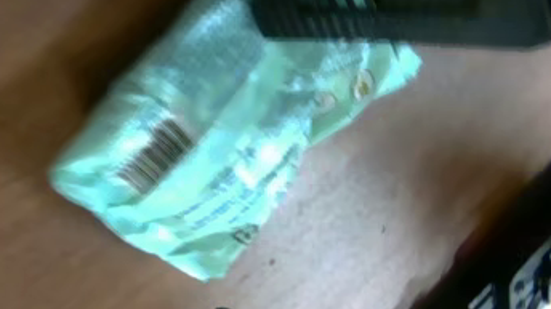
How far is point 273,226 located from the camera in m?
0.240

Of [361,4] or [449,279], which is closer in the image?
[361,4]

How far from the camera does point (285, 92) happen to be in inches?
7.07

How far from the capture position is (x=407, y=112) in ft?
0.917

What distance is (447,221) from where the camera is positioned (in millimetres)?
340

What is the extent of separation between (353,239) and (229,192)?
0.413ft

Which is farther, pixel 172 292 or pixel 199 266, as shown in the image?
pixel 172 292

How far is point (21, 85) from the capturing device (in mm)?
151

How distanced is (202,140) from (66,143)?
4.6 centimetres

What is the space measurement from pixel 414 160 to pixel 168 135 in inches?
6.91

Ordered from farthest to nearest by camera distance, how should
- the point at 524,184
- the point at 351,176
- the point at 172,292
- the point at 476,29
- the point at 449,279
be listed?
the point at 524,184, the point at 449,279, the point at 351,176, the point at 172,292, the point at 476,29

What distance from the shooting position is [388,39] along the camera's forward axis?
156 millimetres

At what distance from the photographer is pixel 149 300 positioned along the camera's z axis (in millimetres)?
207

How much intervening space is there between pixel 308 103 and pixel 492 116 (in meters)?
0.192

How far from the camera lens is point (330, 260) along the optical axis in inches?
10.83

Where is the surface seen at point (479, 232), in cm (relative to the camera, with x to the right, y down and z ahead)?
(13.7, 5.3, 37.2)

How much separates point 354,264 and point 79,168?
7.27 inches

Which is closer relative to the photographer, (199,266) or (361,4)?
(361,4)

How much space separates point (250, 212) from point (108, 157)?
2.21 inches

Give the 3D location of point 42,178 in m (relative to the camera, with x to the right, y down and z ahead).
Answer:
(-0.077, 0.008, 0.163)

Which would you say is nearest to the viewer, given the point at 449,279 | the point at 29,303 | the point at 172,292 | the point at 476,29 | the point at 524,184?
the point at 476,29

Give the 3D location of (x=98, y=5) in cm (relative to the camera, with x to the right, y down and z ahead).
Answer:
(-5.6, -4.7, 16.0)

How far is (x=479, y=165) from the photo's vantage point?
1.129ft
